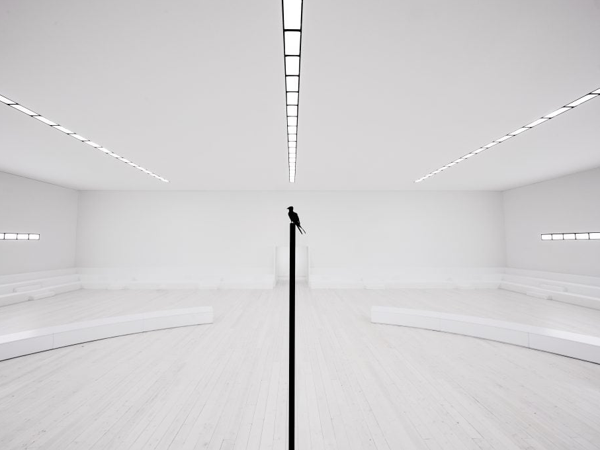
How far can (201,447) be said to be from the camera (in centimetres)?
262

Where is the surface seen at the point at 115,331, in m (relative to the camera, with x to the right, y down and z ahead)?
(-4.22, 2.42, 5.86)

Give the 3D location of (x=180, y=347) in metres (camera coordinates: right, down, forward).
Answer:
(-2.42, 2.48, 5.24)

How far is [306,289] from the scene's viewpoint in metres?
12.1

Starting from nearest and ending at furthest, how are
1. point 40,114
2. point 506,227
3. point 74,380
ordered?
point 74,380 < point 40,114 < point 506,227

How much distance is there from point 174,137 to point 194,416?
6.04 m

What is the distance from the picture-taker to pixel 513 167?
31.8 ft

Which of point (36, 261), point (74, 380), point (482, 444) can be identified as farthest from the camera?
point (36, 261)

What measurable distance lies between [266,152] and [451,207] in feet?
36.2

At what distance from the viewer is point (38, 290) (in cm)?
1007

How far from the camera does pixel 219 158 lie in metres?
8.27

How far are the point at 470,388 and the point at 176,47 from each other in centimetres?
635

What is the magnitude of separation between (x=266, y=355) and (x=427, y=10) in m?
5.65

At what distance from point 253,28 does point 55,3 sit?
216cm

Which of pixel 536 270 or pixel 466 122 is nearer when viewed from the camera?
pixel 466 122

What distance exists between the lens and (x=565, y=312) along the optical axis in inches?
334

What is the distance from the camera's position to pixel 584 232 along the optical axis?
405 inches

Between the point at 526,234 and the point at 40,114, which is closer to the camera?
the point at 40,114

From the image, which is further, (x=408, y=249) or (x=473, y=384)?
(x=408, y=249)

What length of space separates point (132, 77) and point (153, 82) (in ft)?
0.95

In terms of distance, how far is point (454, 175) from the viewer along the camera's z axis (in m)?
10.8

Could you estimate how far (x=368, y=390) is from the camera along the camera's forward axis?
3747mm

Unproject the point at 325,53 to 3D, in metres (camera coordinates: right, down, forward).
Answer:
(0.35, -2.43, 3.72)
